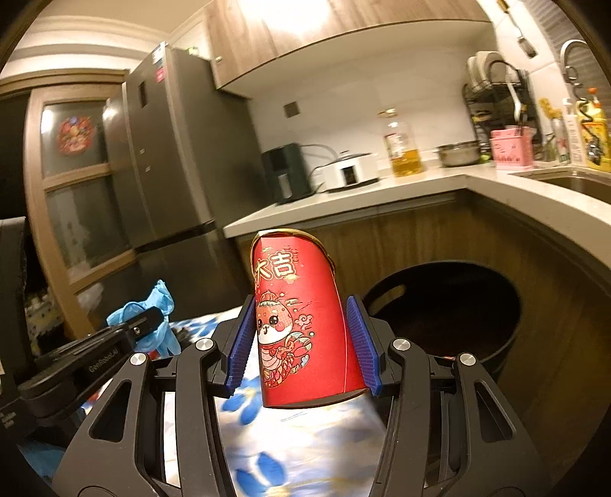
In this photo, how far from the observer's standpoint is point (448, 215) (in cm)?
69.9

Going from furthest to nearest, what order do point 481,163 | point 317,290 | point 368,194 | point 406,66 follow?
point 406,66 → point 481,163 → point 368,194 → point 317,290

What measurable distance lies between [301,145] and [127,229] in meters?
1.189

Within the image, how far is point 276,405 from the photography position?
3.04 inches

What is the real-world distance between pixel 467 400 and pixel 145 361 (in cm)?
10.7

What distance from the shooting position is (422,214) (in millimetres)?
731

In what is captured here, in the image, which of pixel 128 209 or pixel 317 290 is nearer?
pixel 317 290

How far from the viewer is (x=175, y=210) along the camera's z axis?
904 millimetres

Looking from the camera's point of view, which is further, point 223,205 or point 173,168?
point 223,205

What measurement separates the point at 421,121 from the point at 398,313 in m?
1.176

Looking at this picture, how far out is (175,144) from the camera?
31.28 inches

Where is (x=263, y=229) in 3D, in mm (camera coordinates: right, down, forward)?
(-160, -56, 937)

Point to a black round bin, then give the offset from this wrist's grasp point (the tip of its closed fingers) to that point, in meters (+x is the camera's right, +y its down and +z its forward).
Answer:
(451,306), offset (0.257, 0.073, 0.205)

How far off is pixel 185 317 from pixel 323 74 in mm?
1635

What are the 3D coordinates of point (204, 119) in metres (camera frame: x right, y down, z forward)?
(-0.470, -0.588, 0.924)

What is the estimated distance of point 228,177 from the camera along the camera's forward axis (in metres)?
1.068

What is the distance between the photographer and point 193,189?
853 mm

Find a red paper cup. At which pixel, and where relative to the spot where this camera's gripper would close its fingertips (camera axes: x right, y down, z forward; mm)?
(302, 325), offset (-1, -2, -34)

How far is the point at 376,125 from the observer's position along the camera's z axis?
1.151m
